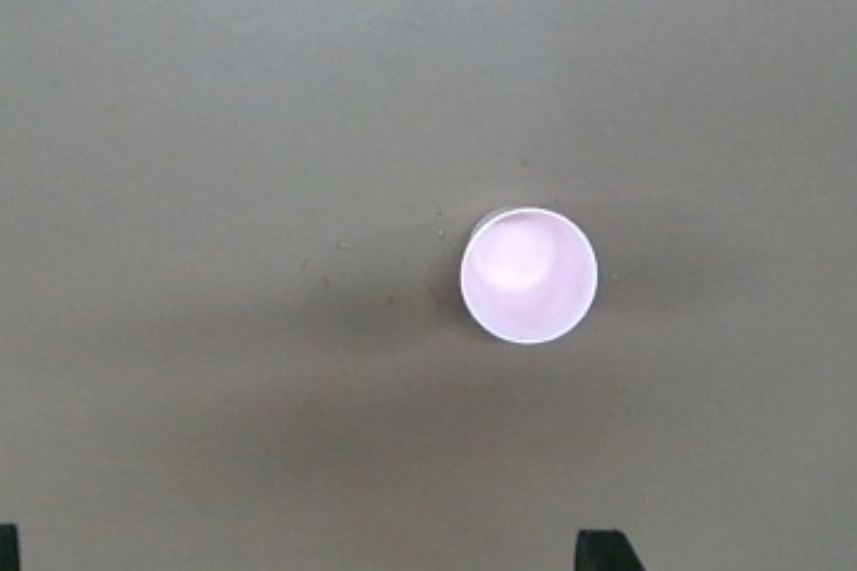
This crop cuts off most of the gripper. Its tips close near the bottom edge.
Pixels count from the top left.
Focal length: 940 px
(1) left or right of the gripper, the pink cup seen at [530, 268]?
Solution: Right
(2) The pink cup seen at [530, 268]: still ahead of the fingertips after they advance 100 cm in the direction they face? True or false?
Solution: False
